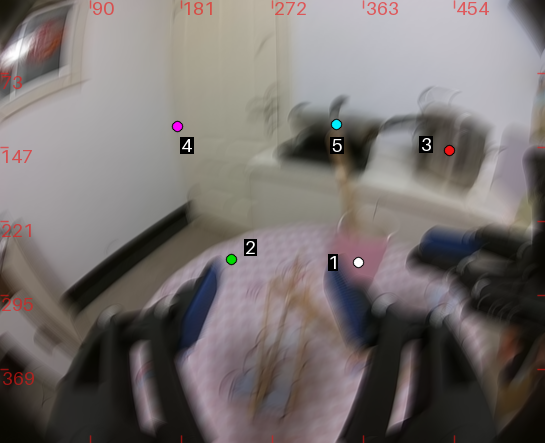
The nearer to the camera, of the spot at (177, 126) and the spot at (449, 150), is the spot at (449, 150).
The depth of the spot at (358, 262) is 27.1 cm.
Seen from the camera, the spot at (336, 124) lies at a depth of 55.5 cm.
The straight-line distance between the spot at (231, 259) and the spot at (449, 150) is 65.7 cm.
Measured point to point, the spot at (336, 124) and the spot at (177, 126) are 128.4 cm apart.
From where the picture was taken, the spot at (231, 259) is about 38.3 cm away.
